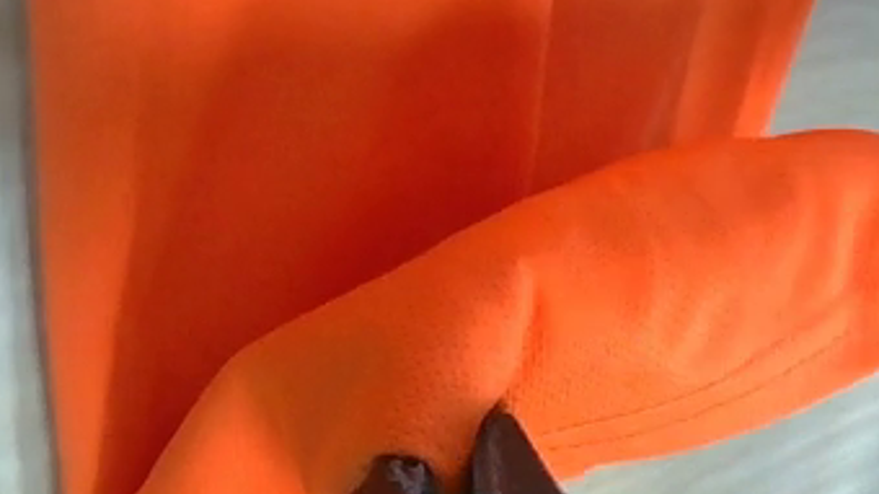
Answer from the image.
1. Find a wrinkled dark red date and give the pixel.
I don't see the wrinkled dark red date anywhere in the frame.
